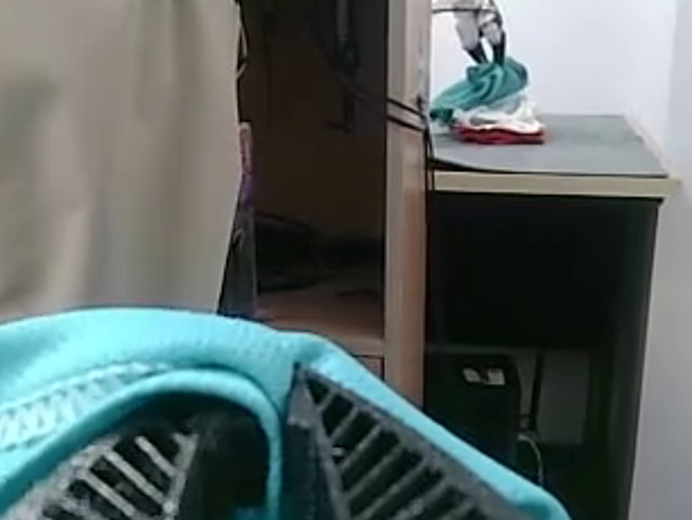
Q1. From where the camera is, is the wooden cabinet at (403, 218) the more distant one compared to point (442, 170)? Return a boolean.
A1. False

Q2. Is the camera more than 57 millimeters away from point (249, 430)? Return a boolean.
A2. True

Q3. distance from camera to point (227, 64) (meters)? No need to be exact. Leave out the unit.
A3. 0.56

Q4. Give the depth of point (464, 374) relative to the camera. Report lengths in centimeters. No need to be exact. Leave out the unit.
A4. 82

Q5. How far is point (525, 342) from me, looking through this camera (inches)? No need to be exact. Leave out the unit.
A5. 33

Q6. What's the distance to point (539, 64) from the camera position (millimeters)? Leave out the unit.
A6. 1034

